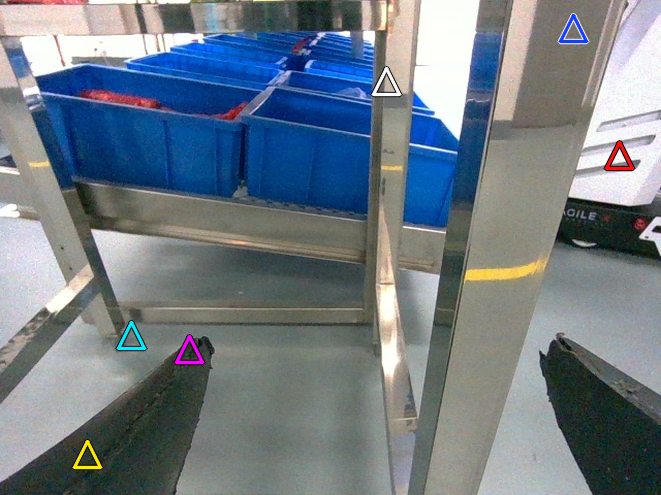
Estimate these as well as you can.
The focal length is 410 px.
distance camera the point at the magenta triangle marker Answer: 96 mm
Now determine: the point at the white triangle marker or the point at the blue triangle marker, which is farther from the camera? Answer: the point at the white triangle marker
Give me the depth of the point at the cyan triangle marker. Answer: 940 mm
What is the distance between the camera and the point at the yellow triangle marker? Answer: 66 mm
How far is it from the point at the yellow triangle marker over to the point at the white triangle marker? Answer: 646 mm
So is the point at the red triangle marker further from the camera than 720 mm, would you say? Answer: yes
